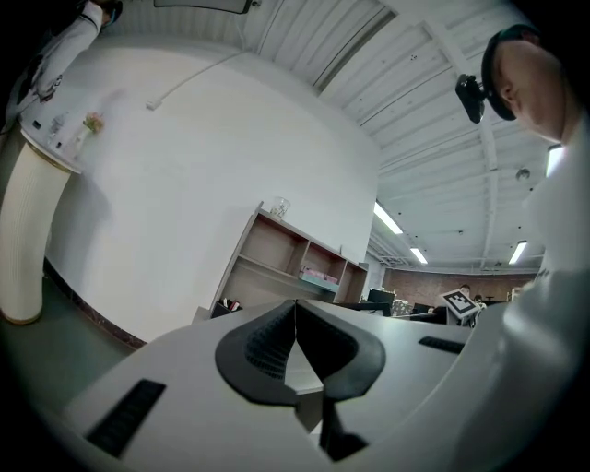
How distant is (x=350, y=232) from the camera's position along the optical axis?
42.22 inches

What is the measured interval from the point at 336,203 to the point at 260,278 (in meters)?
0.770

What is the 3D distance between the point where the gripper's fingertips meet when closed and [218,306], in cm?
54.6

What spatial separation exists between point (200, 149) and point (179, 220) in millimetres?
422

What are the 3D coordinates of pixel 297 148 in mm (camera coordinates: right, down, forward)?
(12, -634, 921)

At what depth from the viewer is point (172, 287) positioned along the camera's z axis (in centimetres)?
51.9

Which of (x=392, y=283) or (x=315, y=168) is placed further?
(x=392, y=283)

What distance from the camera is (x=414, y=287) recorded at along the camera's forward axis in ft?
13.418

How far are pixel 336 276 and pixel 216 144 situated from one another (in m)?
1.099

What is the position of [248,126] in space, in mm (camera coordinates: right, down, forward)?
(-316, -729, 766)

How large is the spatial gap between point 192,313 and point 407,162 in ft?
9.406

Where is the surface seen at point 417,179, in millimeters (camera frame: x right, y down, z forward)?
(2000, -927, 1769)

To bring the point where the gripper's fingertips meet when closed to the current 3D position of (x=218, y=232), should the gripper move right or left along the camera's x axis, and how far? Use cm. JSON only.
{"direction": "left", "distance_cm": 39.5}

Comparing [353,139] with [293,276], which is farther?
[353,139]

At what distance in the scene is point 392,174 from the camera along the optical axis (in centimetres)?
195.2

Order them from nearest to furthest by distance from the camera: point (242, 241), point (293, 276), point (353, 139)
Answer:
point (242, 241) → point (293, 276) → point (353, 139)

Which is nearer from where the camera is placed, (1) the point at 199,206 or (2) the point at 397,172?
(1) the point at 199,206

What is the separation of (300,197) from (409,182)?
2259 millimetres

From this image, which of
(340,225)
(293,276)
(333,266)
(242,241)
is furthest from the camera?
(340,225)

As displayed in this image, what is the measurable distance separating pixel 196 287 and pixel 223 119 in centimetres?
102.0

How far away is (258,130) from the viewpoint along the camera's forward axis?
0.795m

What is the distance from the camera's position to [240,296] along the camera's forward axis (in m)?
0.664

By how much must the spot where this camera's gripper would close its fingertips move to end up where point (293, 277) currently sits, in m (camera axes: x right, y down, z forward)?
(-0.018, 0.155, 0.568)

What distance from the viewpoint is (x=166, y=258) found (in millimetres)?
521

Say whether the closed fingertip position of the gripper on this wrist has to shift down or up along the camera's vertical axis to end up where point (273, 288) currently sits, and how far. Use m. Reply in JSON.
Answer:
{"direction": "down", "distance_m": 0.243}

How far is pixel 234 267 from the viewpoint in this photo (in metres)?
0.667

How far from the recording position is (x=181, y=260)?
55.4cm
